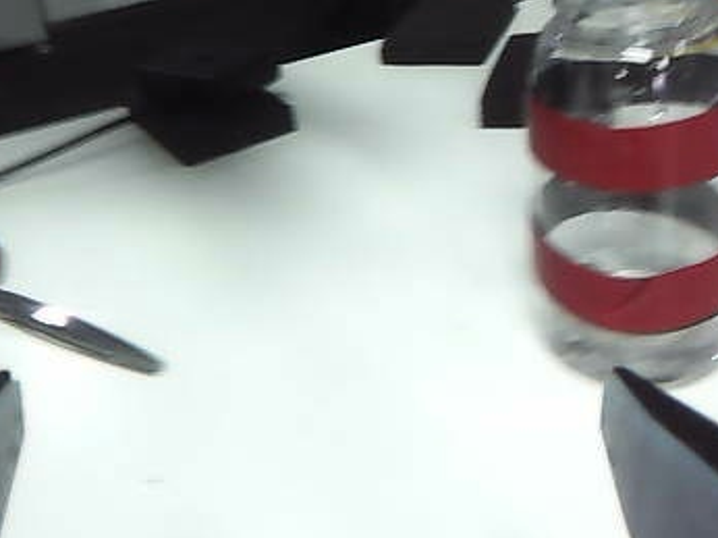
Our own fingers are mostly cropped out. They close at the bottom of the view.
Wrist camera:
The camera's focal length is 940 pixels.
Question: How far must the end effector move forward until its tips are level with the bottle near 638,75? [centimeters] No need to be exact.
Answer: 17 cm

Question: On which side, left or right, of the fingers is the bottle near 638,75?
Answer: right

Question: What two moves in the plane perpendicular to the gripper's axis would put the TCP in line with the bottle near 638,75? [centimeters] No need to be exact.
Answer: right by 10 cm / down by 4 cm

